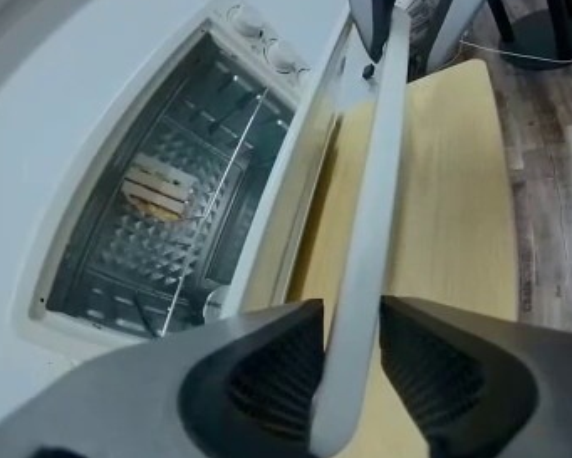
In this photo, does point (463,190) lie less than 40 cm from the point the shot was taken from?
Yes.

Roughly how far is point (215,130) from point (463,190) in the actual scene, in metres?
Around 0.421 m.

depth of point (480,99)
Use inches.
Around 8.1 in.

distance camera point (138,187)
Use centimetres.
Around 33.3 cm.

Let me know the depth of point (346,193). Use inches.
Around 13.0 in.

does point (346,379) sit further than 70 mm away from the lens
Yes.

